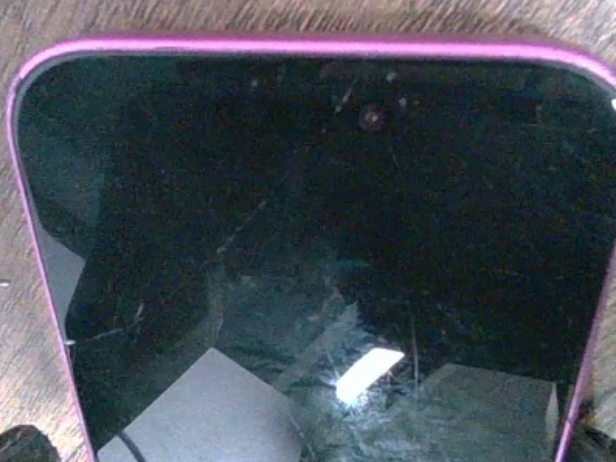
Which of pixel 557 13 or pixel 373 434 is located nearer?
pixel 557 13

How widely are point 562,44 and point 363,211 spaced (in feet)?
0.092

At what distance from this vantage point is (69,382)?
91mm

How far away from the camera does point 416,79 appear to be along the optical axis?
6.4 centimetres

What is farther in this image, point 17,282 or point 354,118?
point 17,282

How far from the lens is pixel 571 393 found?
8.0 cm

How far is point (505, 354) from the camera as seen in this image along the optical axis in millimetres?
78

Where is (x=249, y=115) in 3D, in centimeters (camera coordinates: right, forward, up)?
(-0.7, 6.9, 1.3)

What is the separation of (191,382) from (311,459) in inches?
0.86

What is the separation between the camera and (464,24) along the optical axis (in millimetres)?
68

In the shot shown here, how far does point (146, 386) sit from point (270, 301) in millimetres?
26

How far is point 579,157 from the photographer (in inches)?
2.59

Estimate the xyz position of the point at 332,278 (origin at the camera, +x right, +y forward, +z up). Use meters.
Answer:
(0.003, 0.077, -0.006)

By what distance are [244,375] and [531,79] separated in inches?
2.12

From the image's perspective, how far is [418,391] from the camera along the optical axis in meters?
0.083

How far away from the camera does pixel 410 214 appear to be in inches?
2.81

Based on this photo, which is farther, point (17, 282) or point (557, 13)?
point (17, 282)

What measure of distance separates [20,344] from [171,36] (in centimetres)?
5.8

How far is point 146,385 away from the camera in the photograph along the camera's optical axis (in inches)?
3.52

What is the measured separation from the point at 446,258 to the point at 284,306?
0.022m

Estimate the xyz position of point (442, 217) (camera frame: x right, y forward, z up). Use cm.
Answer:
(1.6, 7.1, 0.1)
